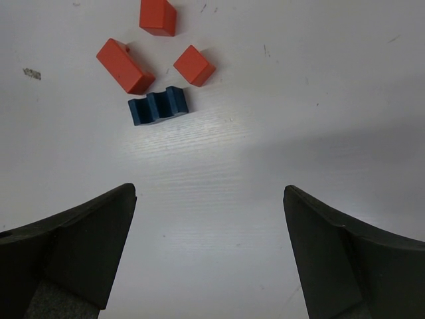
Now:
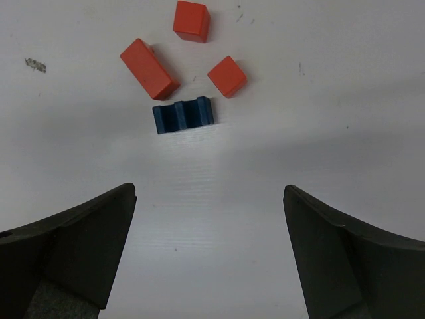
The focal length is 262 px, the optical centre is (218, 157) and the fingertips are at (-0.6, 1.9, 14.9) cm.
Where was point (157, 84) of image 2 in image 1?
[130, 79]
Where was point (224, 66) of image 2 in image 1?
[187, 56]
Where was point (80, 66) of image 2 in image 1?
[67, 70]
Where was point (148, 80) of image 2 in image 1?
[122, 76]
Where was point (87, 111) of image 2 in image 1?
[75, 111]
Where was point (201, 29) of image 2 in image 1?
[165, 23]
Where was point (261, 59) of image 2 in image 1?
[227, 46]
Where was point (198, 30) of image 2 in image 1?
[162, 24]
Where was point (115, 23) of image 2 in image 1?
[93, 27]
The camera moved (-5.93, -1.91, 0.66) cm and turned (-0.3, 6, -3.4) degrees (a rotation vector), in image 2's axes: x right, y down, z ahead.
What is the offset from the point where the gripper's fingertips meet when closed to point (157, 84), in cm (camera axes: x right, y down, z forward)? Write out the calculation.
In image 1: (130, 79)
Lens distortion: small
With the camera's turn undone = (130, 79) rotated by (0.3, -6, 3.4) degrees = (103, 68)
Disparity in x = 103 - 157 = -54 px
Pixels from centre = 103 - 218 = -115 px
Depth = (focal length * move right - pixels from centre * move ahead) / disparity = (262 * (-5.93) - (-115) * 0.66) / (-54) = (-1553.66 - (-75.9)) / (-54) = -1477.76 / (-54) = 27.4 cm
Right of the camera = (x - centre x) * depth / focal length = (157 - 218) * 27.4 / 262 = -6.4 cm
Down from the camera = (y - centre y) * depth / focal length = (84 - 157) * 27.4 / 262 = -7.6 cm
Offset = (right, down, depth) - fingertips = (-6.4, -7.6, 27.4) - (-0.6, 1.9, 14.9) = (-5.8, -9.5, 12.5) cm
Between the fingers? no
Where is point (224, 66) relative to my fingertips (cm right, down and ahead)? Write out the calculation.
In image 1: (187, 56)
Lens distortion: small
With the camera's turn undone = (187, 56) rotated by (0.3, -6, 3.4) degrees = (165, 50)
Disparity in x = 165 - 224 = -59 px
Pixels from centre = 165 - 218 = -53 px
Depth = (focal length * move right - pixels from centre * move ahead) / disparity = (262 * (-5.93) - (-53) * 0.66) / (-59) = (-1553.66 - (-34.98)) / (-59) = -1518.68 / (-59) = 25.7 cm
Right of the camera = (x - centre x) * depth / focal length = (224 - 218) * 25.7 / 262 = 0.6 cm
Down from the camera = (y - centre y) * depth / focal length = (66 - 157) * 25.7 / 262 = -8.9 cm
Offset = (right, down, depth) - fingertips = (0.6, -8.9, 25.7) - (-0.6, 1.9, 14.9) = (1.2, -10.8, 10.8) cm
Between the fingers? no
